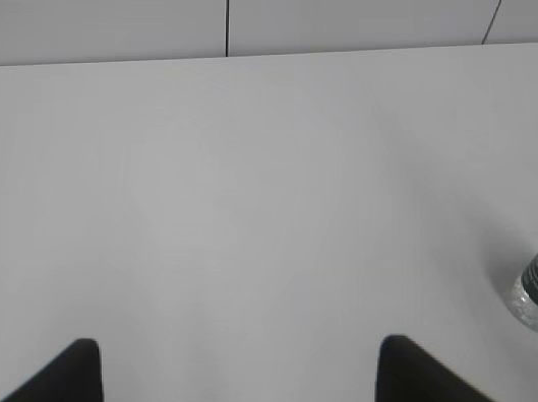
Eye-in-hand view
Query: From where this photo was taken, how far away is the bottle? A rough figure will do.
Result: ~41 cm
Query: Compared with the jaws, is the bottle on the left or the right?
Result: Right
